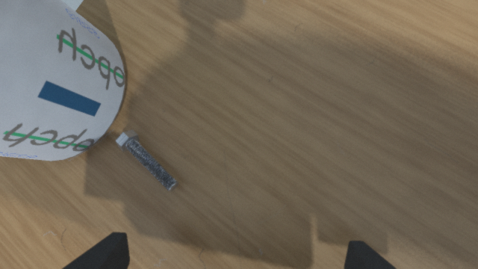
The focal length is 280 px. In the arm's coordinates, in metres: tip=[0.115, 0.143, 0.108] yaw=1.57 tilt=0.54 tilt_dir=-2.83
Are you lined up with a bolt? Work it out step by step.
Bolt: at (146, 158)
Going straight down, the gripper lands at: (246, 239)
Gap right in the image ≈ -0.046 m
Gap up in the image ≈ 0.033 m
Image right, in the arm's axes = (cos(yaw), sin(yaw)) = (cos(1.57), sin(1.57)) = (0.001, 1.000)
Image up, in the arm's axes = (-sin(yaw), cos(yaw)) = (-1.000, 0.001)
Move = gap right × image right + gap up × image up = -0.046 × (0.001, 1.000) + 0.033 × (-1.000, 0.001) = (-0.033, -0.046) m
Goal = tip + move = (0.115, 0.143) + (-0.033, -0.046) = (0.082, 0.097) m
Distance to move = √((-0.033)² + (-0.046)²) = 0.057 m
Lined up (within 0.02 m)? 0.057 ≥ 0.02, so no
